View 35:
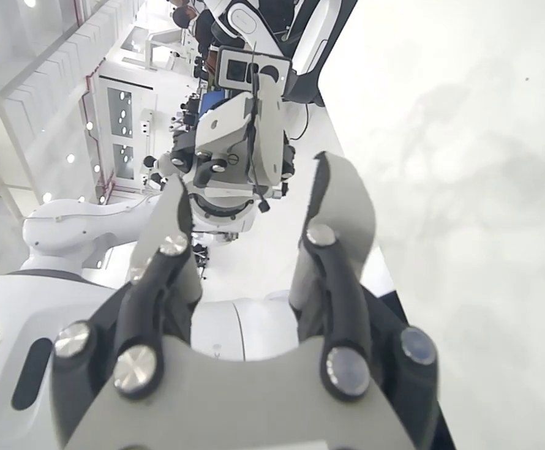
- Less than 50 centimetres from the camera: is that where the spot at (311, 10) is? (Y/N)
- N
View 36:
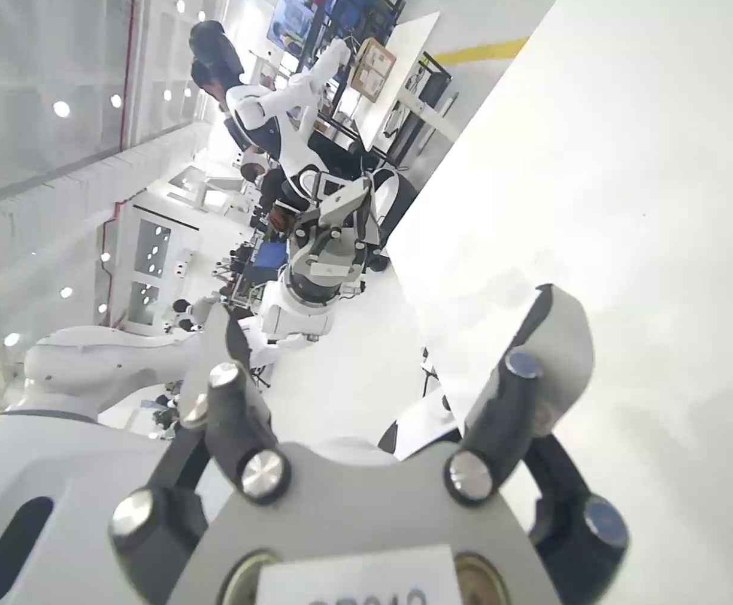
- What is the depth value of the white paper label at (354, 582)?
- 4.6 centimetres
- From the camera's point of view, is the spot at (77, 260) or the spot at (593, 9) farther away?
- the spot at (77, 260)
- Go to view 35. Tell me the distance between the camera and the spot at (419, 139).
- 28.1 centimetres
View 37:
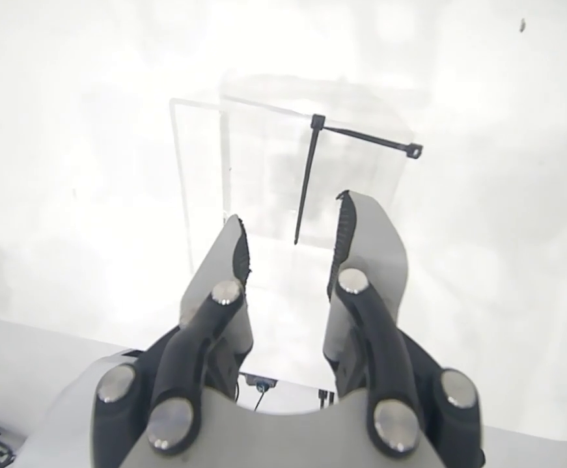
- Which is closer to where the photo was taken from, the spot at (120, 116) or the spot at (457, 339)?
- the spot at (120, 116)
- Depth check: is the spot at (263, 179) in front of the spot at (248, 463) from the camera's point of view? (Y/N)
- N
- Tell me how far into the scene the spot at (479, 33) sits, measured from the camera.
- 10.3 centimetres
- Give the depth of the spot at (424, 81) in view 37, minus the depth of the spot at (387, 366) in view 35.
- 4.3 centimetres
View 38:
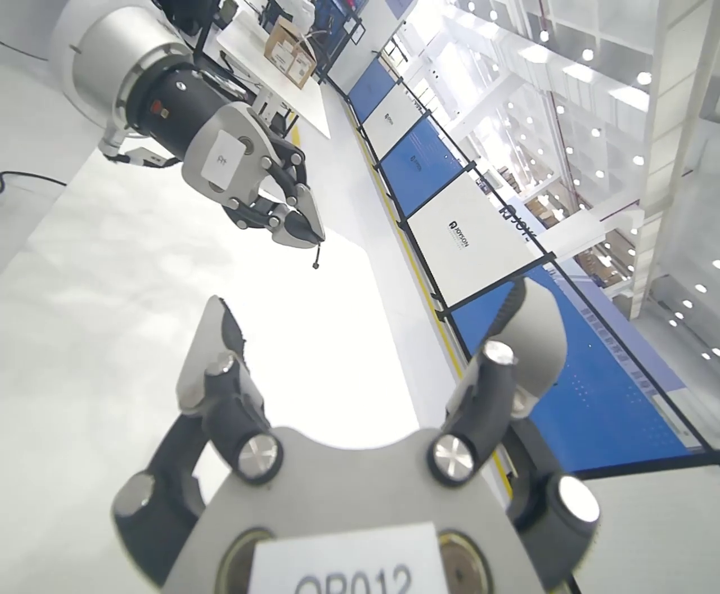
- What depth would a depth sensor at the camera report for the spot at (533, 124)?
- 449.1 centimetres
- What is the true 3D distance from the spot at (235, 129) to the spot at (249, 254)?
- 25.7 centimetres
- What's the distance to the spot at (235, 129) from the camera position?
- 18.2 centimetres
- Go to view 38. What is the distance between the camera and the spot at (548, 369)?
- 7.7 centimetres
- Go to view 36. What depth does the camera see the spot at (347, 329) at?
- 202.5 centimetres
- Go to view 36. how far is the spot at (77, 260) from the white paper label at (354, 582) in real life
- 524.8 centimetres
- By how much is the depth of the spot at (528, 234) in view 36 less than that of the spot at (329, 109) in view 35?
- 18.1 centimetres
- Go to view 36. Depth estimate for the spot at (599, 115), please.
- 24.9 centimetres
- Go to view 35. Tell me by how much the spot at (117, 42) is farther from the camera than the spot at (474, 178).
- 385.7 centimetres
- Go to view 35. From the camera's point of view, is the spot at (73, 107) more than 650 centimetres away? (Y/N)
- N
